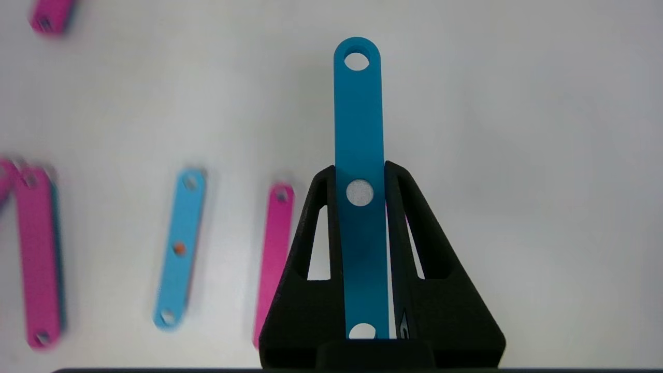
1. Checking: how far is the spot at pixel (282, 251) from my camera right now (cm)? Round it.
26
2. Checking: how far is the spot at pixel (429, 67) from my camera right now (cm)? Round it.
30
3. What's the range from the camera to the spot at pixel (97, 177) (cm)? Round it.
25
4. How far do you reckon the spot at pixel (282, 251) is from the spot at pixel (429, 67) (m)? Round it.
0.20
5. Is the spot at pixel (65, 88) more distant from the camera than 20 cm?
yes
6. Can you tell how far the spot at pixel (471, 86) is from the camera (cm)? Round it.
31
